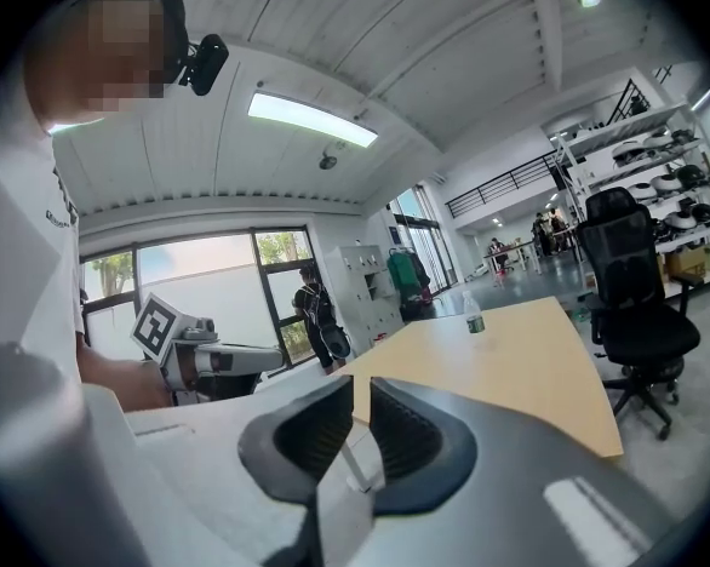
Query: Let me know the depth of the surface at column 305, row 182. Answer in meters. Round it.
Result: Approximately 2.39 m.
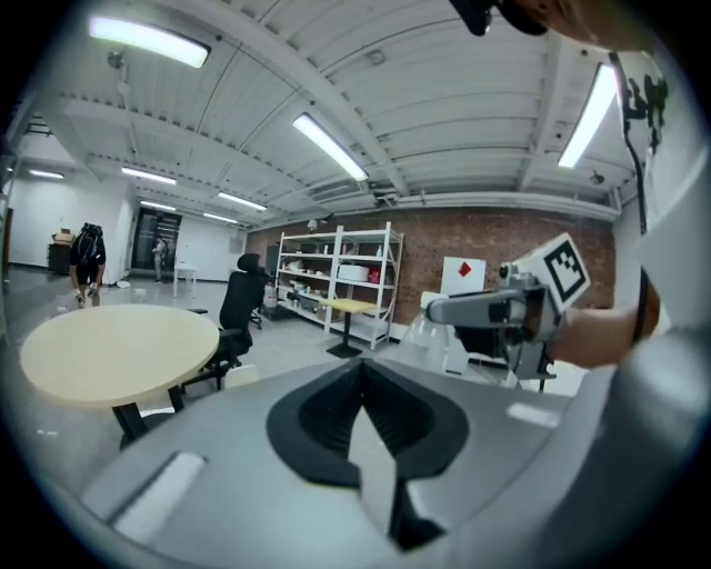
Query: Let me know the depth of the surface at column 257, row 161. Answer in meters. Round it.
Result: Approximately 2.20 m.
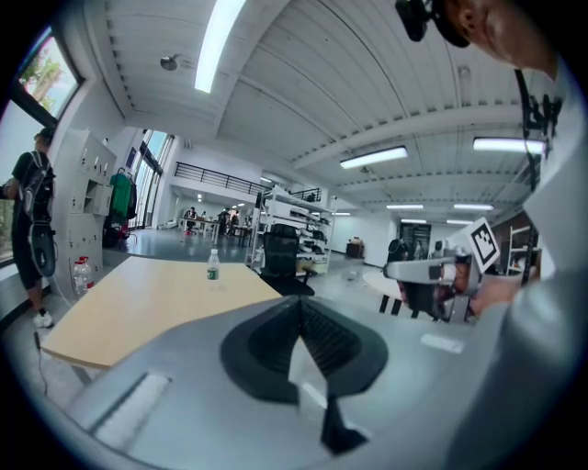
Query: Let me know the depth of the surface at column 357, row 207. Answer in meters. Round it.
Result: Approximately 4.91 m.
